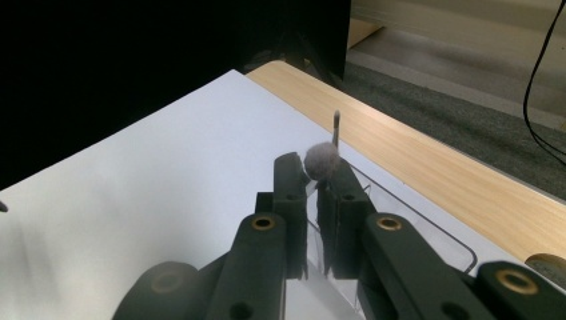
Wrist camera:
the wooden strip at [426, 166] depth estimate (cm):
37.1
pixel [546, 152] to the wooden strip at [426, 166] dist (cm):
110.2
range to pixel [361, 90] (cm):
153.5
pixel [46, 290] observed depth (cm):
31.6
closer to viewer pixel [546, 152] vs pixel [179, 102]:
pixel [179, 102]
